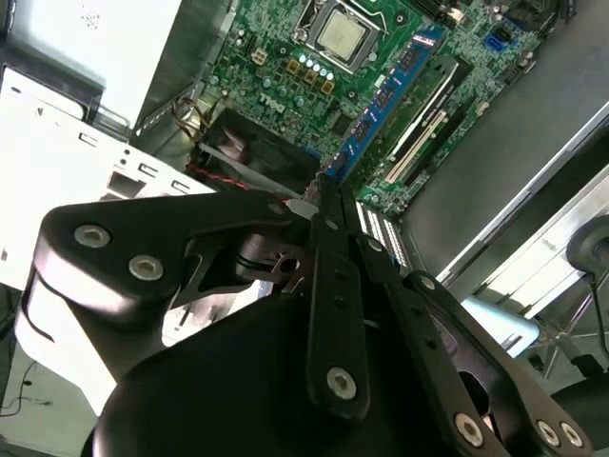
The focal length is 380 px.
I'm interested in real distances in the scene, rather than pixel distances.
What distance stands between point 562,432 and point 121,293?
0.099m

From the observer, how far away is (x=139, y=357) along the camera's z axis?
0.234ft

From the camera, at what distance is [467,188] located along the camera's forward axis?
32.1 cm

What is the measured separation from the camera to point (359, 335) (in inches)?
3.11

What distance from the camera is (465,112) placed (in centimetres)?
35.8

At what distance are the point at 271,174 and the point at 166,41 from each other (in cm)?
10.3

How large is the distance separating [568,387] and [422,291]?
1425 millimetres

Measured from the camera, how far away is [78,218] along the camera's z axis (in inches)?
3.03

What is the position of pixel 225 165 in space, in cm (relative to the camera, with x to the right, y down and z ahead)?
(-5.1, -3.9, 24.7)

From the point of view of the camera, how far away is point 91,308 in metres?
0.071

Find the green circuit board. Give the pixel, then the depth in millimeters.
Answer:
(286,56), 343 millimeters

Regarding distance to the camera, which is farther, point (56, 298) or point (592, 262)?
point (592, 262)

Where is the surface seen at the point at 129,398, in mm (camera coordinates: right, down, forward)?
(-26, 26, 56)

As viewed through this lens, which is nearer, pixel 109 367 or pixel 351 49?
pixel 109 367

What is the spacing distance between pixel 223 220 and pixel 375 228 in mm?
296

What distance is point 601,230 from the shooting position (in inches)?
17.54

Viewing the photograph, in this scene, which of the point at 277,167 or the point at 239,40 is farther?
the point at 239,40

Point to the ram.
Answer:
[382,100]

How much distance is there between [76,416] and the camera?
6.147ft
